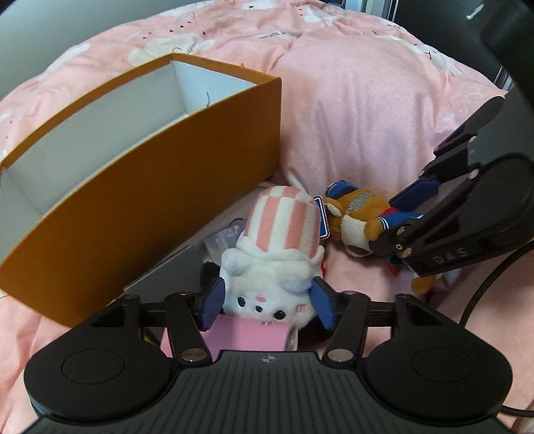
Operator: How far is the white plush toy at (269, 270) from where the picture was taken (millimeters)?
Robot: The camera is 139 millimeters from the white plush toy at (269, 270).
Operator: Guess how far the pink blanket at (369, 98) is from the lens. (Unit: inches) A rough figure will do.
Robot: Depth: 8 inches.
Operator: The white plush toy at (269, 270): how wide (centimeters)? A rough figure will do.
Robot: I'd say 6 centimeters.
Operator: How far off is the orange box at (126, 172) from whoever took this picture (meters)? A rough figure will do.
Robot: It's roughly 0.15 meters from the lens.
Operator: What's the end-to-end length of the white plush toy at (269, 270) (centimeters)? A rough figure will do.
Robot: around 9 centimeters
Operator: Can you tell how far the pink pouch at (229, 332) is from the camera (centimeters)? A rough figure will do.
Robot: 13 centimeters, roughly.
